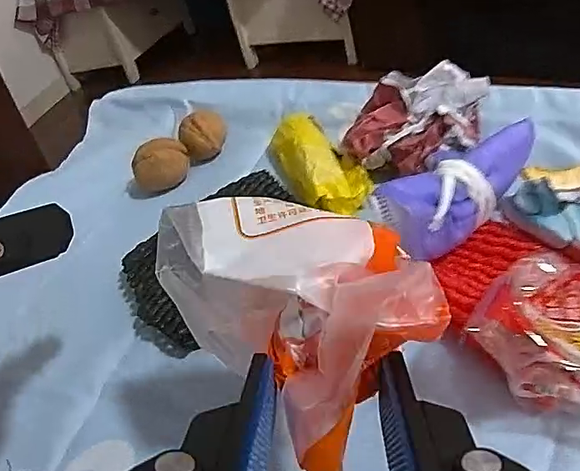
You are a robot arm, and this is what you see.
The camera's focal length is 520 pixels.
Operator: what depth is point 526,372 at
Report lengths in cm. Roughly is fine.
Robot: about 16 cm
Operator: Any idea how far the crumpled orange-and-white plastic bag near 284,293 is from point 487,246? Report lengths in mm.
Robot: about 137 mm
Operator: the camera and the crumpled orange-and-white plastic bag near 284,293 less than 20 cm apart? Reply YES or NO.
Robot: YES
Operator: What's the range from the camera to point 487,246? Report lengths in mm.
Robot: about 219 mm
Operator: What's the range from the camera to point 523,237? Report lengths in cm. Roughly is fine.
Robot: about 22 cm
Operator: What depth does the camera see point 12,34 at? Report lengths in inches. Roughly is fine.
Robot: about 67 in
